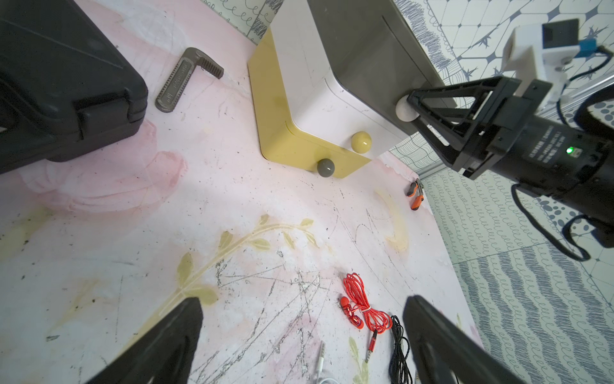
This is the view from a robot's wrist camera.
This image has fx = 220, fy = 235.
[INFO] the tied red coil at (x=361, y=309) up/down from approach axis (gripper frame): down 20.3 centimetres
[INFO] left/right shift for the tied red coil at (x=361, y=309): right 8.6 centimetres
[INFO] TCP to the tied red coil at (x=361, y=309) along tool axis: 14.3 centimetres
